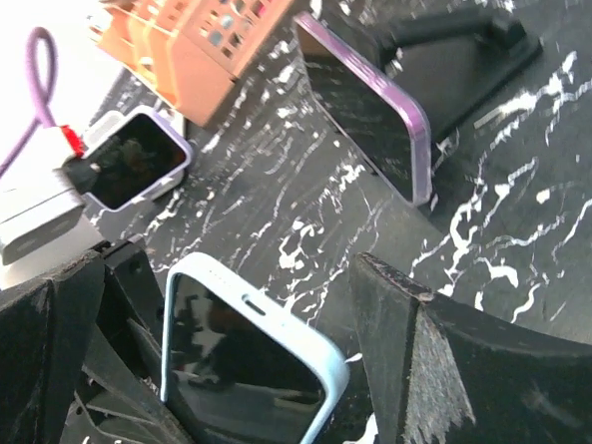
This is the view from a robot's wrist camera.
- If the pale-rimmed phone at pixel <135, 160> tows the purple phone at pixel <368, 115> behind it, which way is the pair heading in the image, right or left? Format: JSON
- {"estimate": "left"}
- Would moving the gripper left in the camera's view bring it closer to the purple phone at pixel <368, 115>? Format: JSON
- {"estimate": "no"}
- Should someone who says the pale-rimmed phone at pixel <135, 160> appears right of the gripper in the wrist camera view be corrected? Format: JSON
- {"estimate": "yes"}
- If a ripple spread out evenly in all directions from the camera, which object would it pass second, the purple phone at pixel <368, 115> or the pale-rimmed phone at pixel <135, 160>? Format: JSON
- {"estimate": "the pale-rimmed phone"}
